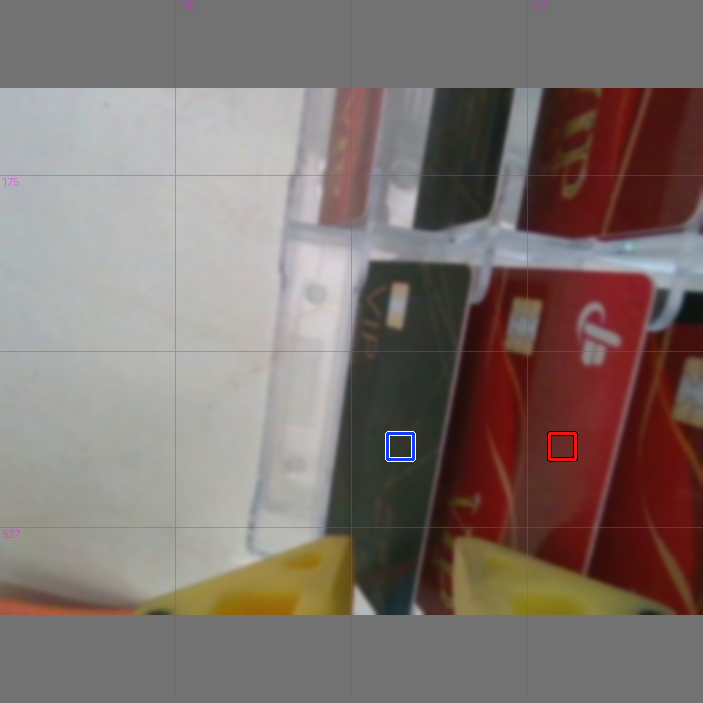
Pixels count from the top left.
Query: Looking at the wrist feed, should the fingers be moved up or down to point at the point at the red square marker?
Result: Up.
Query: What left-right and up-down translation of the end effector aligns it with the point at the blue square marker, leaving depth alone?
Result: Left 0.1 cm, then up 0.8 cm.
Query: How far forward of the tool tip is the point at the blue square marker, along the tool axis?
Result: 2.6 cm.
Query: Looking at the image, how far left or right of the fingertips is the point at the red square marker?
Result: Right 2.8 cm.
